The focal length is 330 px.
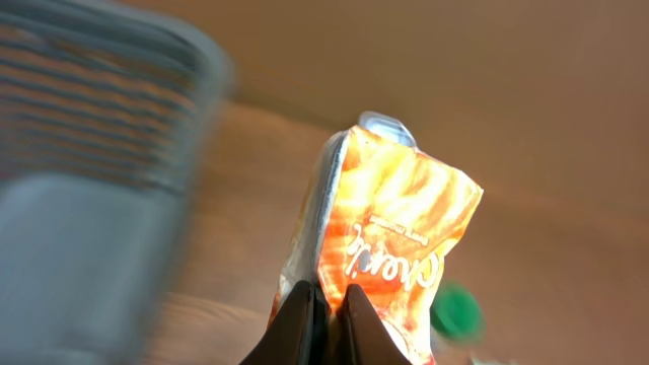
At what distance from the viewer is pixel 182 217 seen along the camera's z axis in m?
0.480

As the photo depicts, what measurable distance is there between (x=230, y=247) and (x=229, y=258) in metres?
0.016

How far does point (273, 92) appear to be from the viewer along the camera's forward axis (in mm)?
631

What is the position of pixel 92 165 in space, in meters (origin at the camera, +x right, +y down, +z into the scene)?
(-0.350, -0.027, 0.489)

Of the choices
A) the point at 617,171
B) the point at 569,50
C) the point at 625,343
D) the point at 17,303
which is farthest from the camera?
the point at 617,171

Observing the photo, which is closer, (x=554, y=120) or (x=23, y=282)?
(x=23, y=282)

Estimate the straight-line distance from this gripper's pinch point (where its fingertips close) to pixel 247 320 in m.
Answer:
0.368

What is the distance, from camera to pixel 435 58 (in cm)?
52.6

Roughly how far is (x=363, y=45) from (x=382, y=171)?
1.565 feet

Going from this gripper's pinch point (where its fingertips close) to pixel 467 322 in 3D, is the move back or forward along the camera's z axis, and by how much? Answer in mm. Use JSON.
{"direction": "forward", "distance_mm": 309}

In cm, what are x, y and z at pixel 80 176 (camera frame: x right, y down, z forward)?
(-35.6, -1.0, 47.3)

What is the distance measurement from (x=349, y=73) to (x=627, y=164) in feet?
1.857

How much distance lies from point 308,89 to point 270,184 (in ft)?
0.637

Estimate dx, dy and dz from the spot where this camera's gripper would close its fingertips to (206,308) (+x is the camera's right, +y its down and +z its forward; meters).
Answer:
(-0.151, 0.125, 0.321)

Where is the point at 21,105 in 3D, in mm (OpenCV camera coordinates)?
(-481, -123, 516)

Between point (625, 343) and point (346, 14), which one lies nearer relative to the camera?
point (346, 14)

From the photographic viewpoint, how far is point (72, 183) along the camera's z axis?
46.4 cm

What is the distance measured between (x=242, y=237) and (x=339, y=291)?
1.376ft

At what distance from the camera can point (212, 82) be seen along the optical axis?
62.8 centimetres

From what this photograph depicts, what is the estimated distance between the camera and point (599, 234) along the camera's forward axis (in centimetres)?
69.4

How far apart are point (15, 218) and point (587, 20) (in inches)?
31.74

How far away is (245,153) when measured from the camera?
57.8cm

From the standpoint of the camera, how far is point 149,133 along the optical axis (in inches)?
21.59

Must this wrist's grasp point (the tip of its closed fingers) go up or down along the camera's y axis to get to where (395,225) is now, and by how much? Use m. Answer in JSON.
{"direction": "up", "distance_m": 0.020}

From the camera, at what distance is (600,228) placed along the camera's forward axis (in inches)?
27.80

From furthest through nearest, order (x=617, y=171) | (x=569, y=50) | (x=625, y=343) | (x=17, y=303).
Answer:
(x=617, y=171) → (x=625, y=343) → (x=569, y=50) → (x=17, y=303)
